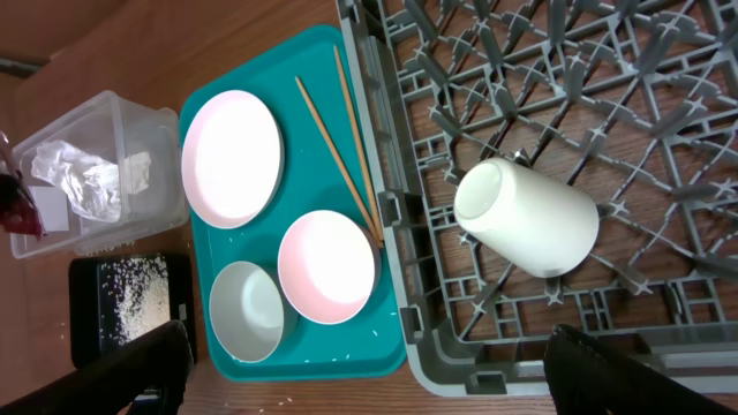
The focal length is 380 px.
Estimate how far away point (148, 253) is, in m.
0.60
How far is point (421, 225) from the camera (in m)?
0.36
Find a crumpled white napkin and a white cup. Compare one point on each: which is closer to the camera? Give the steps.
Crumpled white napkin: pixel (75, 179), depth ≈ 58.9 cm
White cup: pixel (525, 219), depth ≈ 25.0 cm
Compare the depths: 25.0 < 58.9
Closer to the camera: white cup
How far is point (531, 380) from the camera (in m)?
0.26
